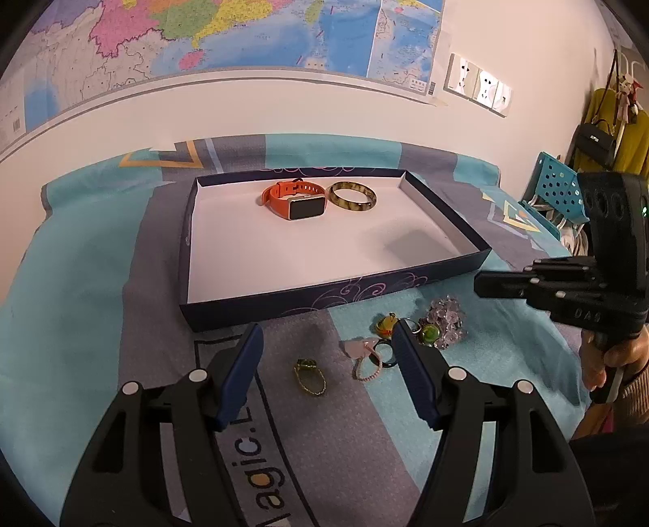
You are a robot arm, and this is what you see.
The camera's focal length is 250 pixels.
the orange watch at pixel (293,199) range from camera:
24.7 centimetres
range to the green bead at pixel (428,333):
16.6 centimetres
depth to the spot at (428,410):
6.6 centimetres
